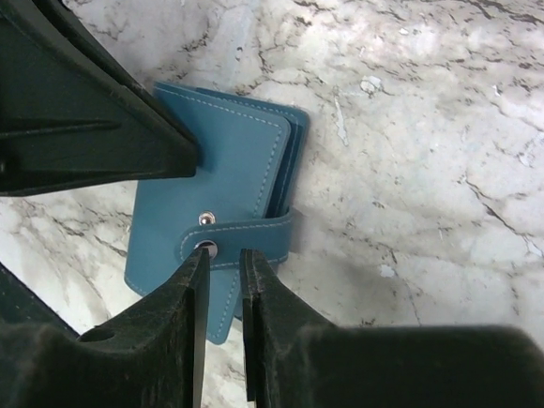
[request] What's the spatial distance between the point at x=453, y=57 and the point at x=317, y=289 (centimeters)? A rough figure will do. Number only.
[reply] 11
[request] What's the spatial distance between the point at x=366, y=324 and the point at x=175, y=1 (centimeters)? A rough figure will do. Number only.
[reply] 17
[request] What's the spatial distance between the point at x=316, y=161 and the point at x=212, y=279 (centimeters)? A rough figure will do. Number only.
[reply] 7
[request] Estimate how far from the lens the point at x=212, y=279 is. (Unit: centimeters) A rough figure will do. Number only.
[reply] 18
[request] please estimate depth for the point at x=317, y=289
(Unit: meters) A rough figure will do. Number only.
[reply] 0.18
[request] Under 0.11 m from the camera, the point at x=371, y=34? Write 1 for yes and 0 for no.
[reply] 0
